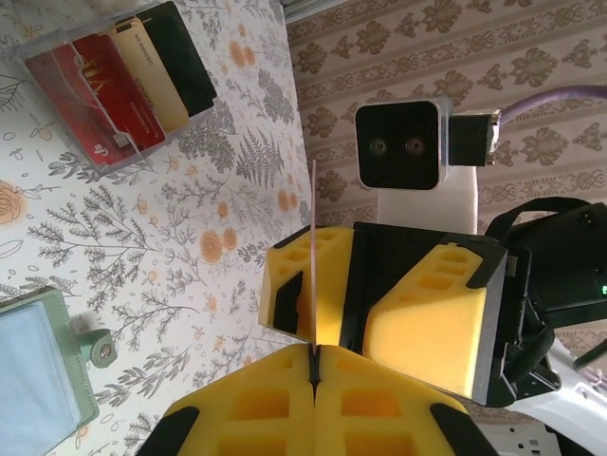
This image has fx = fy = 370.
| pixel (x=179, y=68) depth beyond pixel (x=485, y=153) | 17 cm |
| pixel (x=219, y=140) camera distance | 49 cm |
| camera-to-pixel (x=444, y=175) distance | 17 cm |
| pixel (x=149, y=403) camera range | 33 cm |
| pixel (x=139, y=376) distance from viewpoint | 33 cm |
